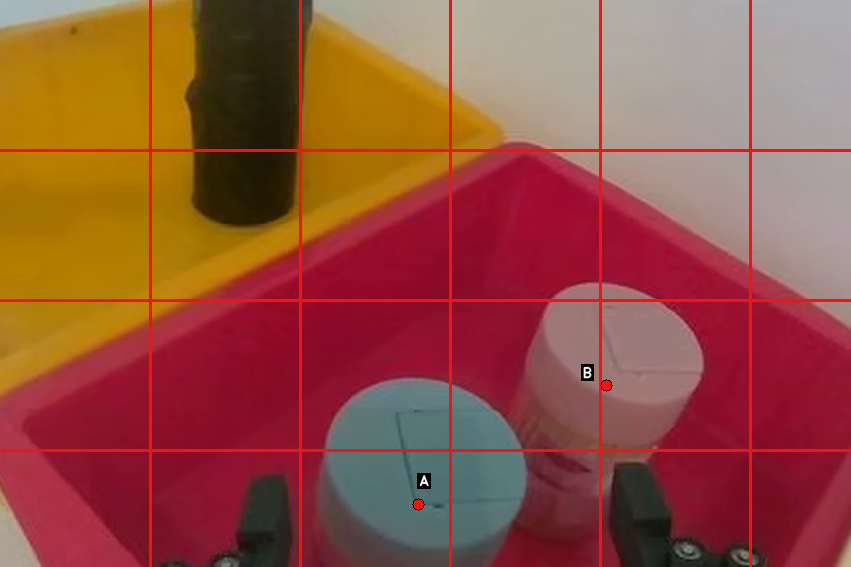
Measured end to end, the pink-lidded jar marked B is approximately 3.3 inches.
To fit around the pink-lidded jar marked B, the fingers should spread 1.7 inches.
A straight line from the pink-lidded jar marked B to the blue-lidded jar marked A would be 2.7 inches long.
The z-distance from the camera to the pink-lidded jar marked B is 8.3 inches.
